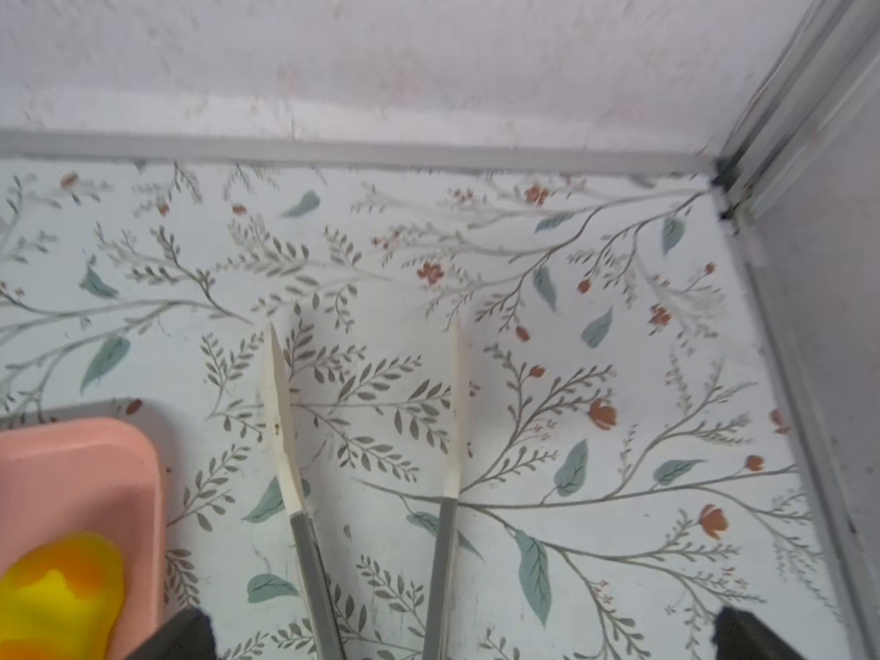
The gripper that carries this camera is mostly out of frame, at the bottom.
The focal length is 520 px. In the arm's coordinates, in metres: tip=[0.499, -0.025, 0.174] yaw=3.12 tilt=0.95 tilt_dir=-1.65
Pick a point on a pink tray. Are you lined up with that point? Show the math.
Pink tray: at (15, 489)
Where the gripper would land if lowered vertically: (436, 637)
Error right in the image ≈ -0.196 m
Error up in the image ≈ 0.057 m
Image right, in the arm's axes = (cos(yaw), sin(yaw)) = (cos(3.12), sin(3.12)) = (-1.000, 0.022)
Image up, in the arm's axes = (-sin(yaw), cos(yaw)) = (-0.022, -1.000)
Move = error right * image right + error up * image up = -0.196 * (-1.000, 0.022) + 0.057 * (-0.022, -1.000) = (0.195, -0.061) m
Target = tip + move = (0.499, -0.025) + (0.195, -0.061) = (0.694, -0.086) m
Distance to move = sqrt(0.195^2 + (-0.061)^2) = 0.204 m
Lined up (within 0.02 m)? 0.204 >= 0.02, so no
